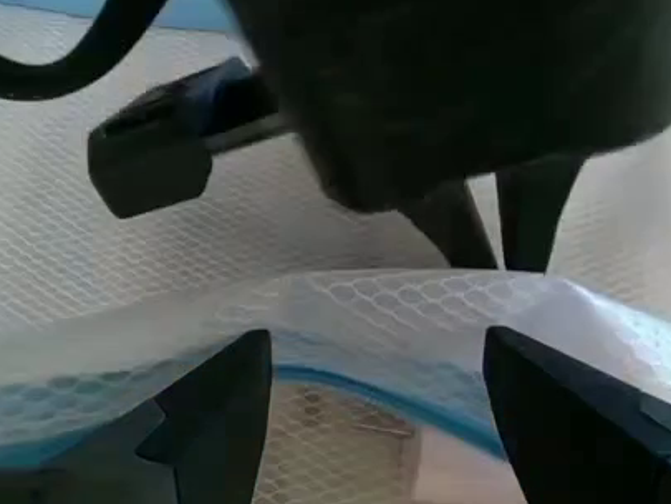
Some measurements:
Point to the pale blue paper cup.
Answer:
This image doesn't seem to have a pale blue paper cup in it.
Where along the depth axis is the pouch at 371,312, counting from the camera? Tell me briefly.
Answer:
Close to 135 mm.
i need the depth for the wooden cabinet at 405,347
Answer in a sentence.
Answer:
I don't see any wooden cabinet in this image.
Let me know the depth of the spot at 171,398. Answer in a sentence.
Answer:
That's 72 mm.
